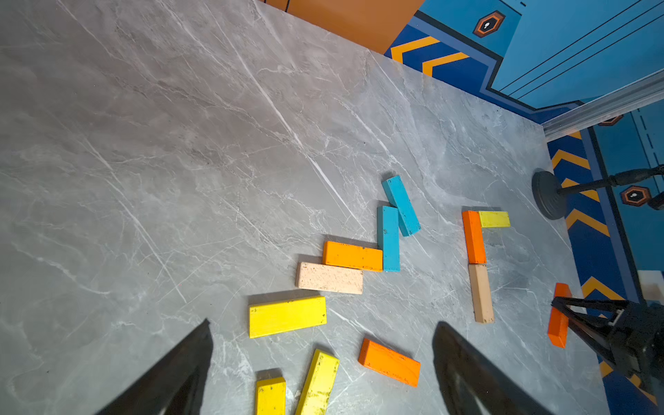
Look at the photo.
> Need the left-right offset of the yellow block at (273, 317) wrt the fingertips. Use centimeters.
5.6 centimeters left or so.
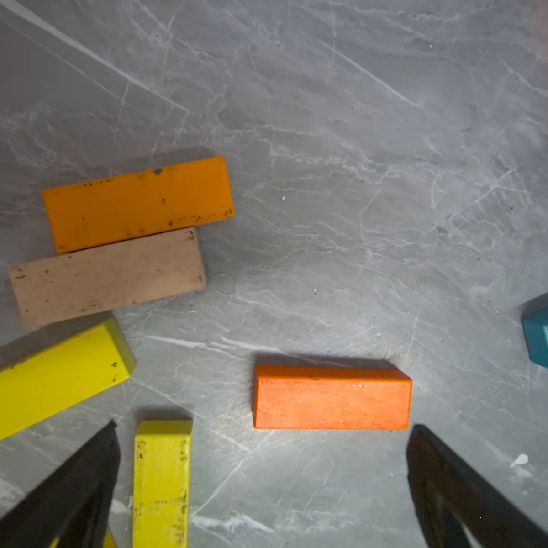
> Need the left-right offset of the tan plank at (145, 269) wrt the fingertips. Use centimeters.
5.8 centimeters left or so.
